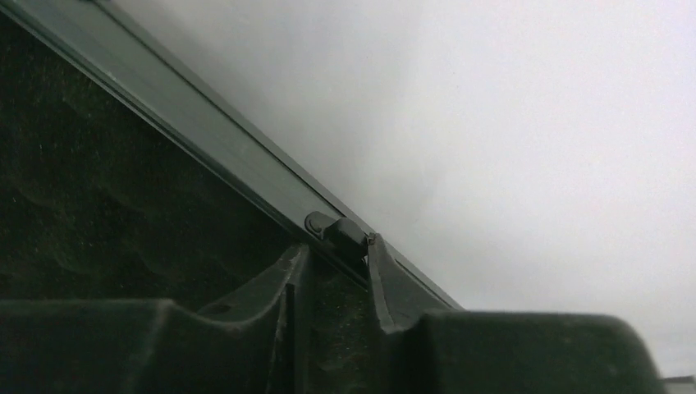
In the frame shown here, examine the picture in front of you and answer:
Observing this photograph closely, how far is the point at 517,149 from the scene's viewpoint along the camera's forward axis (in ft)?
0.614

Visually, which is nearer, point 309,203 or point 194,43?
point 309,203

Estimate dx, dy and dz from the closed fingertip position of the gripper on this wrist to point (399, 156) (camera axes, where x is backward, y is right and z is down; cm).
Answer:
(-5.4, 3.1, -4.1)

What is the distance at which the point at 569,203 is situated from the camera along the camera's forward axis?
0.210 meters

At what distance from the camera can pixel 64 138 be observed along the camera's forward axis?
0.124 meters

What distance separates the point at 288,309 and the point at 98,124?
103mm

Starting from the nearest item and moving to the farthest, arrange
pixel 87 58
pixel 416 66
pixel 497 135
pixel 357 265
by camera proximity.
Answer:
pixel 87 58
pixel 357 265
pixel 416 66
pixel 497 135

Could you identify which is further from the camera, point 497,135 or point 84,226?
point 497,135

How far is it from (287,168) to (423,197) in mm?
109

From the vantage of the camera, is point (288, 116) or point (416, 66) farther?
point (288, 116)

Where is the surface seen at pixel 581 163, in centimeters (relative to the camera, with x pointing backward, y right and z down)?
(-18.7, 12.0, -1.7)

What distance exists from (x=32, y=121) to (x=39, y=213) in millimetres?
40

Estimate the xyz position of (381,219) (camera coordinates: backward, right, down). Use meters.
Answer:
(-0.248, 0.018, 0.017)

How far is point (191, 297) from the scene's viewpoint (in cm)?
15.9

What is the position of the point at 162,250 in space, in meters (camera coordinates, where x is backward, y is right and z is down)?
(-0.149, -0.081, 0.023)

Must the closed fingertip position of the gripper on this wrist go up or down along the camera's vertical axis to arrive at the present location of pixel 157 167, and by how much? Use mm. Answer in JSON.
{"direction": "up", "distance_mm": 29}

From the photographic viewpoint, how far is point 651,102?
156mm

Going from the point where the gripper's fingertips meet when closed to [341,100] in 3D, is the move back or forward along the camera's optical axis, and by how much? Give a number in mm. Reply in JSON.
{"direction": "forward", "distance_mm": 33}

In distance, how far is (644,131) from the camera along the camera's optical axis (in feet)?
0.548

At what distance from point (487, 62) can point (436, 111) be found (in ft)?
0.108

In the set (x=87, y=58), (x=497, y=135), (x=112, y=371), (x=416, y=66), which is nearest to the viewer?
(x=112, y=371)

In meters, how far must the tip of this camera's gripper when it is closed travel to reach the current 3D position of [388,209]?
0.096

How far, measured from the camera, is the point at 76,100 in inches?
4.62

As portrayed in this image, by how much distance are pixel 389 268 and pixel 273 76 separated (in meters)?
0.122

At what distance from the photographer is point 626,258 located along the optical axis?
238mm

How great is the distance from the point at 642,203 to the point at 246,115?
230 mm

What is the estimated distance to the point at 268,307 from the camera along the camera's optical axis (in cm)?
7.2
